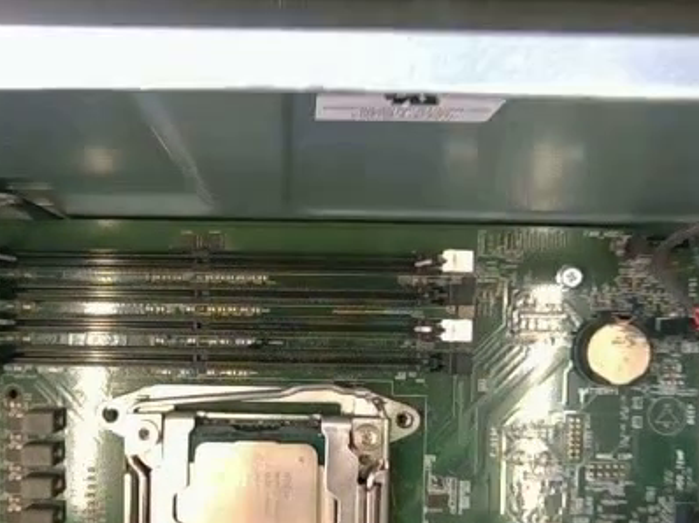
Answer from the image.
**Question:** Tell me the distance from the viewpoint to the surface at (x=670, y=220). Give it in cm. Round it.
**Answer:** 21 centimeters.

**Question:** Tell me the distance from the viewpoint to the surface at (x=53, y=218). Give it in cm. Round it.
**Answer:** 22 centimeters.

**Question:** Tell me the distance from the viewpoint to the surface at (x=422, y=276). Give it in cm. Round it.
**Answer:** 22 centimeters.

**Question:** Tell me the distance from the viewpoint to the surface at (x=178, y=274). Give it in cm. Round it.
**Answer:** 22 centimeters.

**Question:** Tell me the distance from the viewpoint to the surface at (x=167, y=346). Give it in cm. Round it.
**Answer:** 22 centimeters.

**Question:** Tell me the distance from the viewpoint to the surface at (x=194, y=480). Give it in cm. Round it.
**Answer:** 21 centimeters.

